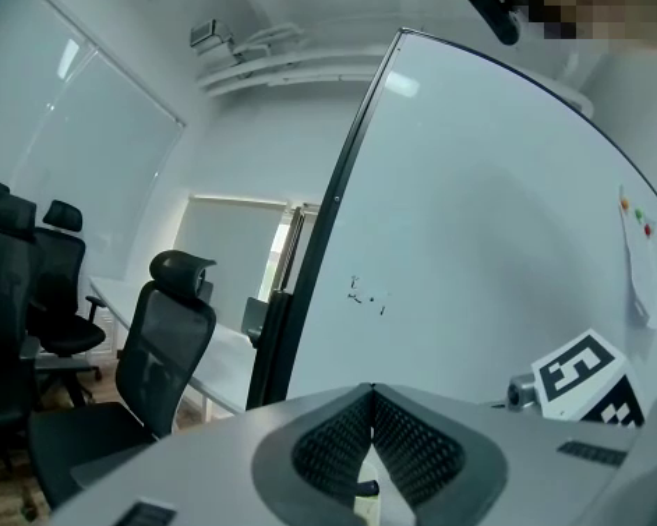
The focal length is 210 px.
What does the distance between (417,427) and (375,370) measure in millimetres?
146

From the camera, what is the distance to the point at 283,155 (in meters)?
1.722

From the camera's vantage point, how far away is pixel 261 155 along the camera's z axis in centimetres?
180.6

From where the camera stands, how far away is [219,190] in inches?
75.37

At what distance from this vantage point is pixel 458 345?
19.0cm

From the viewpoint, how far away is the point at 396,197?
22.5 centimetres

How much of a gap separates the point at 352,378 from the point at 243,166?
2106mm

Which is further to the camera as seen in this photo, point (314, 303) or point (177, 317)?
point (177, 317)

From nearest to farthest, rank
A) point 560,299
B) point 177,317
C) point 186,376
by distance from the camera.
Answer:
1. point 560,299
2. point 186,376
3. point 177,317

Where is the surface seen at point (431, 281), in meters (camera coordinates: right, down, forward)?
(0.109, 0.019, 0.205)

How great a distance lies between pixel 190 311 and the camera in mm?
697

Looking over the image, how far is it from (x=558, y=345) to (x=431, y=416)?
0.293 m

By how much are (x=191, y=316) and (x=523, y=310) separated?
2.911ft

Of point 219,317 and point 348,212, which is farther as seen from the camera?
point 219,317

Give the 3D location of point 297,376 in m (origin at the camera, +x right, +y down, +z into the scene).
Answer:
(-0.035, 0.116, 0.203)

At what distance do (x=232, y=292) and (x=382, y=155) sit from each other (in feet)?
5.735

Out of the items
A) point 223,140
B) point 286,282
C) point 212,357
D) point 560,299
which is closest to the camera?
point 560,299

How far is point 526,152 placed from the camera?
21.8 centimetres

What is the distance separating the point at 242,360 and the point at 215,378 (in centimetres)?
21.7

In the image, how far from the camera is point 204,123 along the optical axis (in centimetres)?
201.0

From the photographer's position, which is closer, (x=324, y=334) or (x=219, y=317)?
(x=324, y=334)

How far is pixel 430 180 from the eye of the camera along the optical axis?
225mm

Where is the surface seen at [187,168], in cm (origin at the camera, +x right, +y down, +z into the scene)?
(-151.8, -100.7, 202.6)
